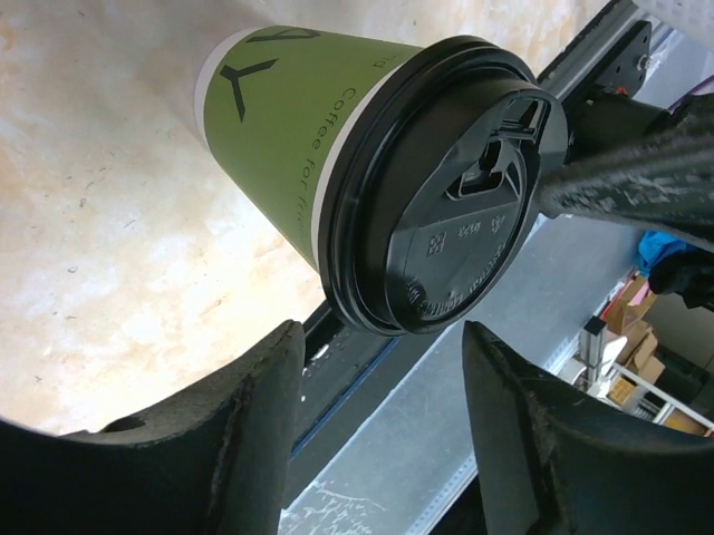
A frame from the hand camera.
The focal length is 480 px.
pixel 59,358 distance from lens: 21.0 centimetres
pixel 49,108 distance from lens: 16.3 centimetres
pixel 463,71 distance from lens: 12.0 centimetres
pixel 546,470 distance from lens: 7.0 centimetres
